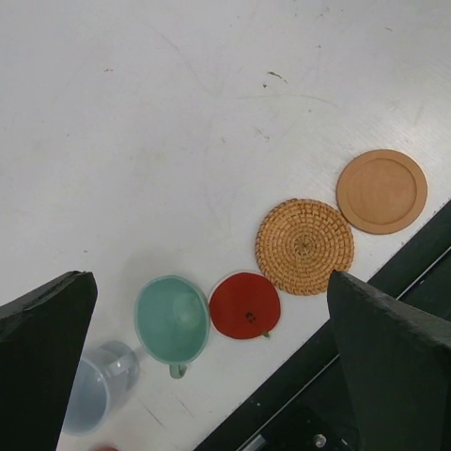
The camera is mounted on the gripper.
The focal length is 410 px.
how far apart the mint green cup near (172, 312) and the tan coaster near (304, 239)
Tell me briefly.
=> Around 179 mm, point to point.
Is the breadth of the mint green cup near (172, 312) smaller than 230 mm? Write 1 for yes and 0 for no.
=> 1
